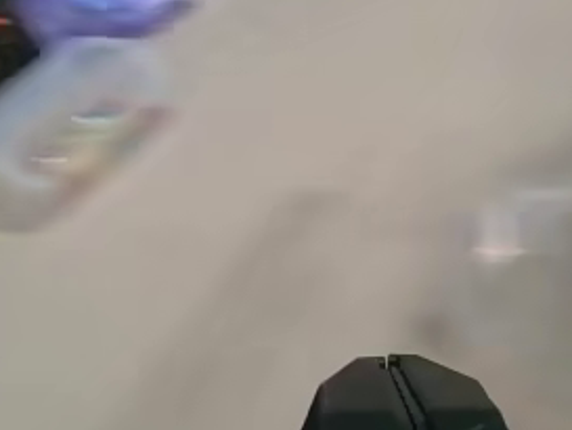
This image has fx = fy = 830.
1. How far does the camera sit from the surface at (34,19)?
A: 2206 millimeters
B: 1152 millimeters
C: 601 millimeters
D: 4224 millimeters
C: 601 millimeters
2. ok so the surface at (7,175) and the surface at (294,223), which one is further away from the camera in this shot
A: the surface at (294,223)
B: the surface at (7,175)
B: the surface at (7,175)
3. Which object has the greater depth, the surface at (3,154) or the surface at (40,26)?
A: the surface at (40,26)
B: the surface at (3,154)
A: the surface at (40,26)
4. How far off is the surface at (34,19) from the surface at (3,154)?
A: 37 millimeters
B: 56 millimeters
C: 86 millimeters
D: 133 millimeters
D: 133 millimeters
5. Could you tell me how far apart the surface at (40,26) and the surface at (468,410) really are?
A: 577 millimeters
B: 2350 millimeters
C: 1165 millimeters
A: 577 millimeters
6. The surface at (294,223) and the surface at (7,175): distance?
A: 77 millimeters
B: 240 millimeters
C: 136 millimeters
B: 240 millimeters
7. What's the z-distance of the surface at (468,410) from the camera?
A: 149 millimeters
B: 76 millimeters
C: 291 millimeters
B: 76 millimeters
